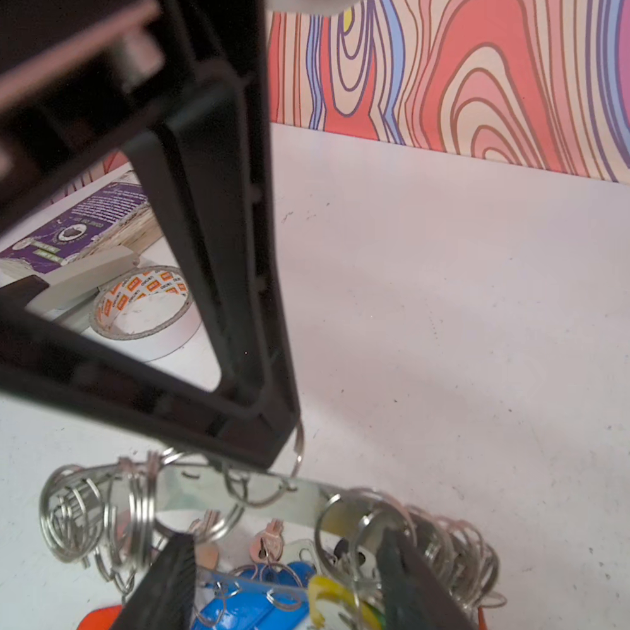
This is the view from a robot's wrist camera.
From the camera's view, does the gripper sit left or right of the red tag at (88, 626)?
right
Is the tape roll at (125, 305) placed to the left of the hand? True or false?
true
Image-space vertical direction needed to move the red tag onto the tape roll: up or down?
up
